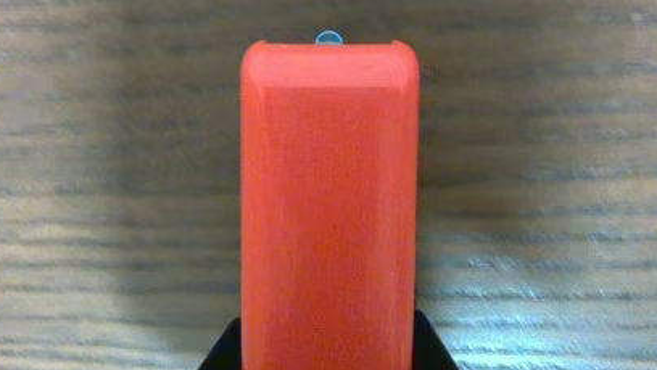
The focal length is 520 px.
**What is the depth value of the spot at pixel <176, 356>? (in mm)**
approximately 107 millimeters

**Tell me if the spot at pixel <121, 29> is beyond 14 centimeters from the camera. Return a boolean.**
false

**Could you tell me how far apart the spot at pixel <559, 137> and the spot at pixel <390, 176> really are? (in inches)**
approximately 1.6 inches

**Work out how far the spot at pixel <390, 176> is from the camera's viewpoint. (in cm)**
approximately 6.4 centimeters

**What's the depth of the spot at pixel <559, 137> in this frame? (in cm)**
approximately 9.0 centimeters

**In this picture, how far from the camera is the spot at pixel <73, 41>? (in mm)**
approximately 94 millimeters

